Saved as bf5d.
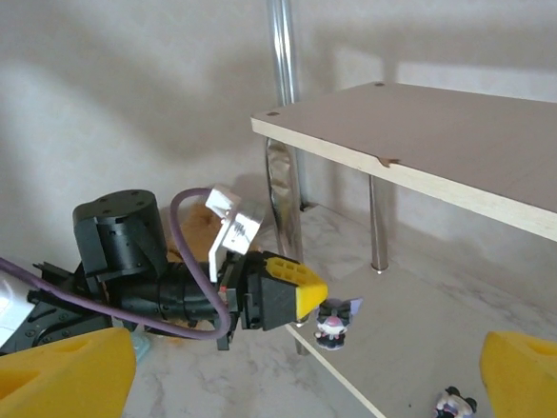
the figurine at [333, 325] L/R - right
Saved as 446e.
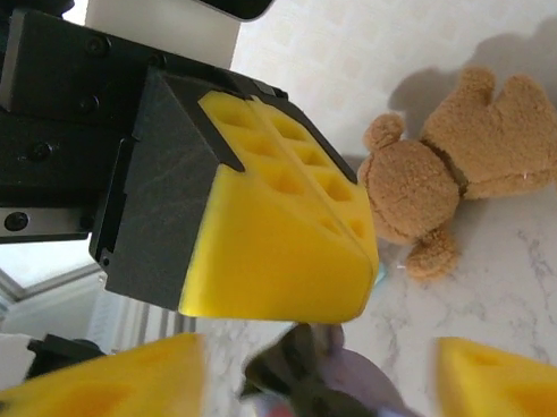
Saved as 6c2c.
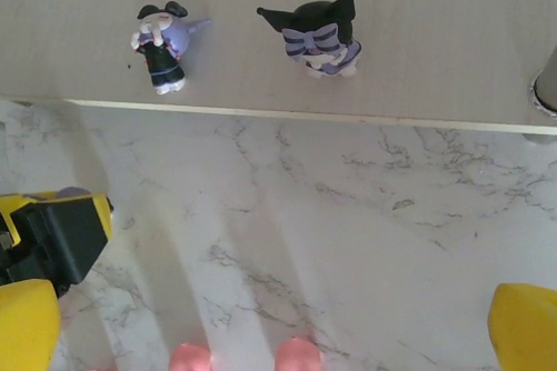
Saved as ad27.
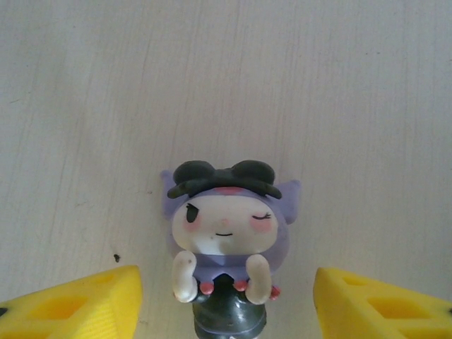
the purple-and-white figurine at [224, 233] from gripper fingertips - 3 centimetres
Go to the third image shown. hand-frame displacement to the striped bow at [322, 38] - right by 2 centimetres; up by 2 centimetres; forward by 15 centimetres
